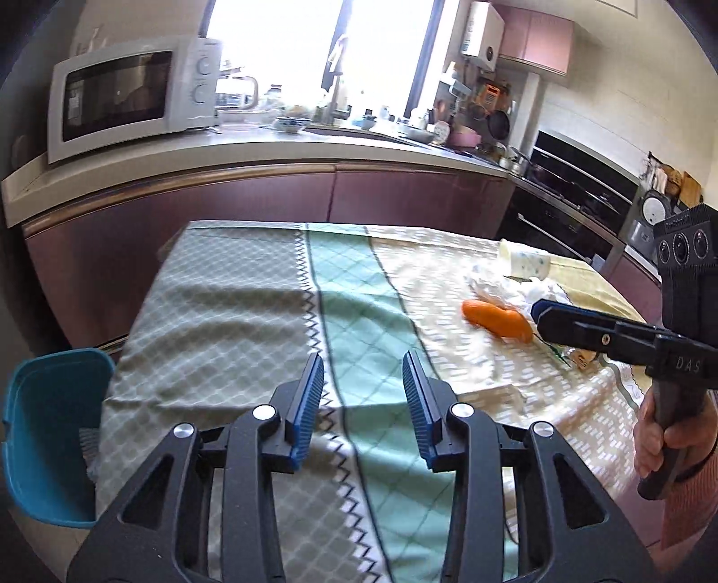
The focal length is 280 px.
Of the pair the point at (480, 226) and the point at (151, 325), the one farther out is the point at (480, 226).
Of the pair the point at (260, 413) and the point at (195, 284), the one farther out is the point at (195, 284).
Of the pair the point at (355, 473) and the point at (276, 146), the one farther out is the point at (276, 146).
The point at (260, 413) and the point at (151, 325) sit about 0.18 m from each other.
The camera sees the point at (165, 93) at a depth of 0.38 m.
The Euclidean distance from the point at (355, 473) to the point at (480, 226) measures 1.76 m.
